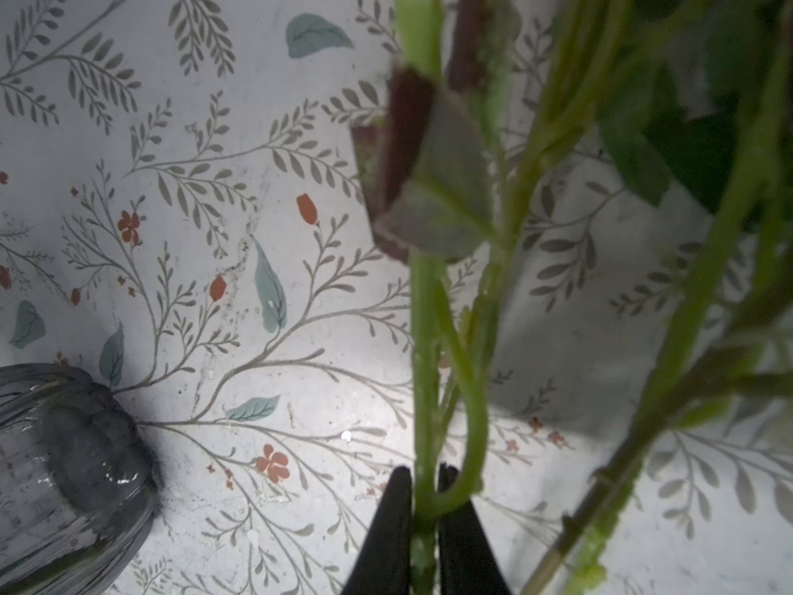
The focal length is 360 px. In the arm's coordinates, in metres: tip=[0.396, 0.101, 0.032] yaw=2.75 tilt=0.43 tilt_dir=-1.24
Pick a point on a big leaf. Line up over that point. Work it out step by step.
Big leaf: pixel (267, 284)
Where the gripper would land: (451, 440)
Offset right in the image ≈ -0.069 m
Offset up in the image ≈ 0.044 m
Image right, in the arm's axes = (cos(yaw), sin(yaw)) = (cos(2.75), sin(2.75)) = (-0.924, 0.382)
Image up, in the arm's axes = (-sin(yaw), cos(yaw)) = (-0.382, -0.924)
Move = offset right × image right + offset up × image up = -0.069 × (-0.924, 0.382) + 0.044 × (-0.382, -0.924) = (0.047, -0.067) m
Goal = tip + move = (0.396, 0.101) + (0.047, -0.067) = (0.443, 0.034) m
Distance to move = √(0.047² + (-0.067)²) = 0.082 m
Lined up before moving (within 0.02 m)? 0.082 ≥ 0.02, so no
